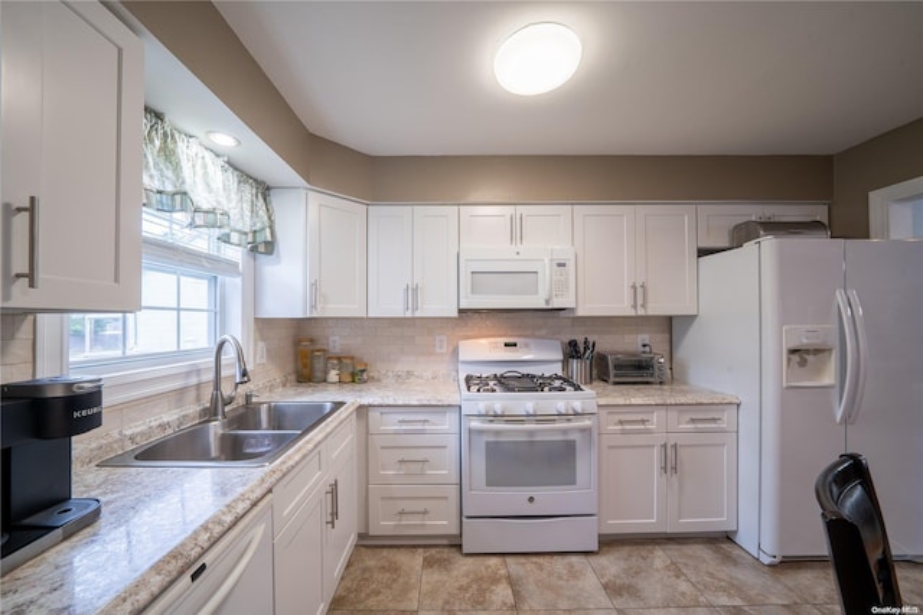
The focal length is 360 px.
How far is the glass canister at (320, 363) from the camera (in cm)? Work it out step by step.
Endpoints: (319, 348), (318, 383)
True size ~ 24.6 cm
Size in pixels = sqrt((319 - 318)**2 + (383 - 348)**2) = 35 px
Distance = focal length * true size / size in pixels = 360 * 24.6 / 35 = 253.0 cm
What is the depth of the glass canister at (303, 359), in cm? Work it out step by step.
Endpoints: (305, 337), (303, 382)
True size ~ 32.5 cm
Size in pixels = sqrt((305 - 303)**2 + (382 - 337)**2) = 45 px
Distance = focal length * true size / size in pixels = 360 * 32.5 / 45 = 260.0 cm
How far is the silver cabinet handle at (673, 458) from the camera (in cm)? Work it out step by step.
Endpoints: (674, 442), (673, 474)
True size ~ 19.0 cm
Size in pixels = sqrt((674 - 673)**2 + (474 - 442)**2) = 32 px
Distance = focal length * true size / size in pixels = 360 * 19.0 / 32 = 213.8 cm
